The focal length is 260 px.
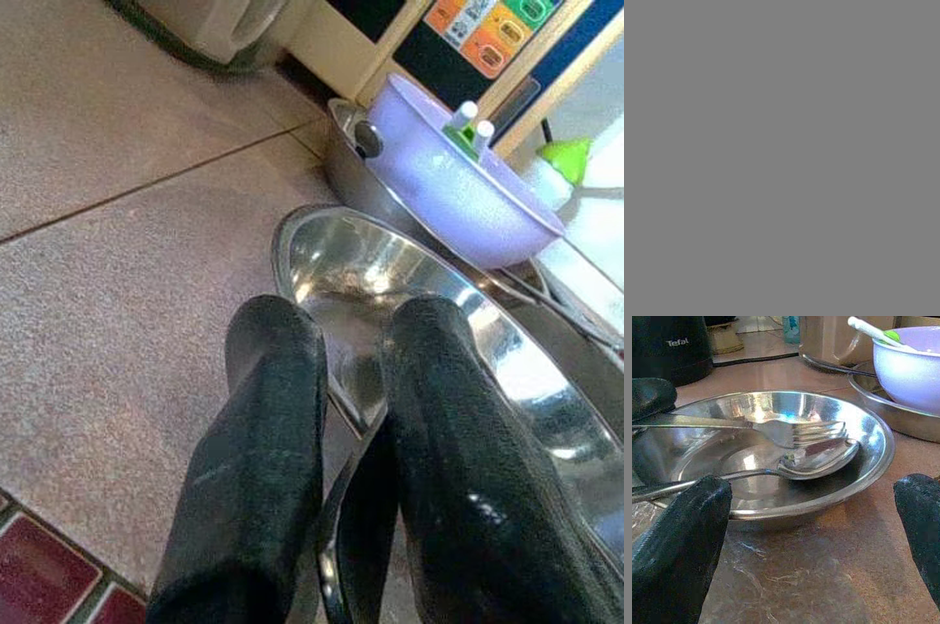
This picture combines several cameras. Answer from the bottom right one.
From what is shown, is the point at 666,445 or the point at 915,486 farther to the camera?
the point at 666,445

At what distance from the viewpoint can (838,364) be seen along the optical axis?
345mm

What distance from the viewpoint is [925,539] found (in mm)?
77

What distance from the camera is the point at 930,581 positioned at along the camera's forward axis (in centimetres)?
7.6

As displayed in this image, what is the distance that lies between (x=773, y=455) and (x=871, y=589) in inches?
4.50

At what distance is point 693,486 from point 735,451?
121 millimetres

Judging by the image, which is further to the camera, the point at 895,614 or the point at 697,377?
the point at 697,377

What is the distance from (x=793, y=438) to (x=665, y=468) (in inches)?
3.58

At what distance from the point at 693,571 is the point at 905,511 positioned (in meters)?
0.071

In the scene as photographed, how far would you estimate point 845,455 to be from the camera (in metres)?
0.162

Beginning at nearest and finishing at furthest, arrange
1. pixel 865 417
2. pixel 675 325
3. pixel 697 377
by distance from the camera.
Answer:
1. pixel 865 417
2. pixel 675 325
3. pixel 697 377

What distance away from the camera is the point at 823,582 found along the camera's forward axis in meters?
0.111

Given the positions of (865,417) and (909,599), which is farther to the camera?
(865,417)

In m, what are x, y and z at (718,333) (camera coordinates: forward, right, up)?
(0.506, -0.132, 0.268)

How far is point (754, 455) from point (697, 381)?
23.6cm

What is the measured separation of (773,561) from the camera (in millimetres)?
121

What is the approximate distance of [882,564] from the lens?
117mm

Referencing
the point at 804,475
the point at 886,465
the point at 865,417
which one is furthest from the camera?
the point at 865,417

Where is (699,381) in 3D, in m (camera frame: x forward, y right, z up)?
(0.371, -0.124, 0.126)

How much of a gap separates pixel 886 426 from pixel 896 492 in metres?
0.077

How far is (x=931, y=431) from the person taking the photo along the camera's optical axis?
0.189m

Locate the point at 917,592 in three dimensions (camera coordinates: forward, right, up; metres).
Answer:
(0.106, 0.055, -0.051)

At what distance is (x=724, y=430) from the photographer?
206 mm
